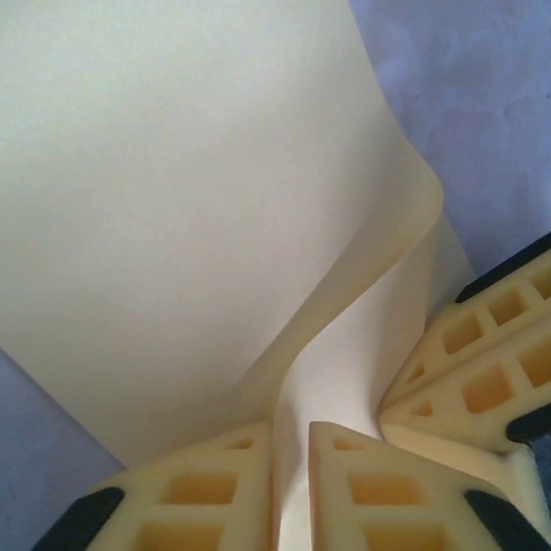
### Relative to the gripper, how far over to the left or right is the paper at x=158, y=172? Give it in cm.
left 2.5

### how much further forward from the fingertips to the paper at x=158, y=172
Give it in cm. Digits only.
1.5

